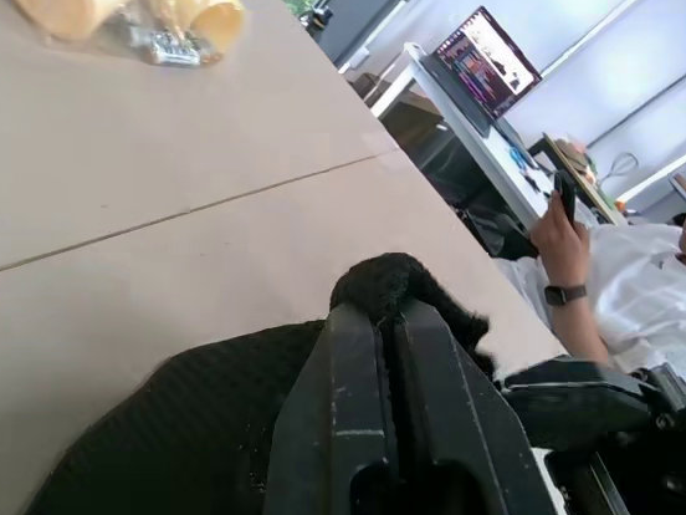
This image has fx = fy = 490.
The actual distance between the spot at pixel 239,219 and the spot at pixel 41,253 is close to 12.6cm.
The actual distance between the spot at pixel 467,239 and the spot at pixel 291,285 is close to 38.3cm.
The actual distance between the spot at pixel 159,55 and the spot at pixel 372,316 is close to 32.6cm.
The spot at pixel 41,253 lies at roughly 20.1cm from the camera.
